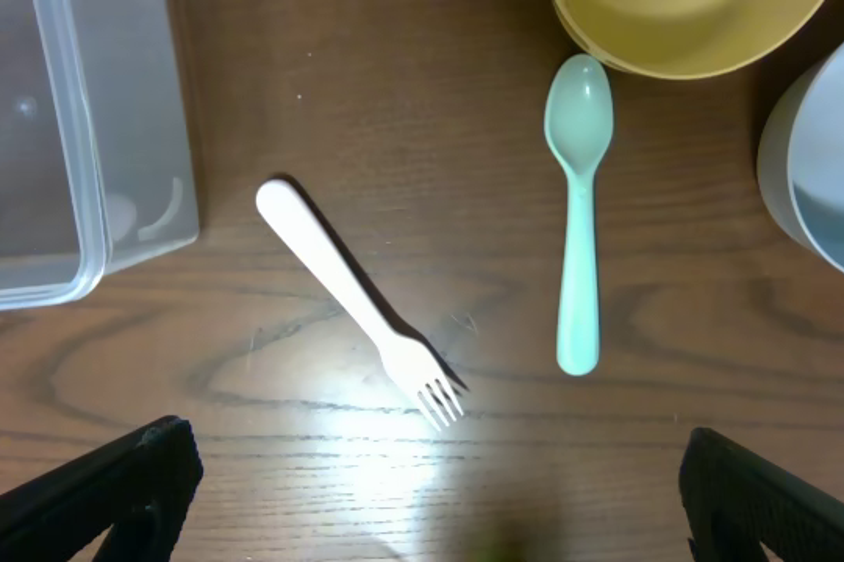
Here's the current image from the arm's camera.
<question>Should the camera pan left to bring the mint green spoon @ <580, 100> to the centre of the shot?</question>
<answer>no</answer>
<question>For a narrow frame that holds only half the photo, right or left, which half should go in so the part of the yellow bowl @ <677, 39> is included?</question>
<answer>right</answer>
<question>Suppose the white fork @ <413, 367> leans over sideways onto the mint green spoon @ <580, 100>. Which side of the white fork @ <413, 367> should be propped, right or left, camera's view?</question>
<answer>right</answer>
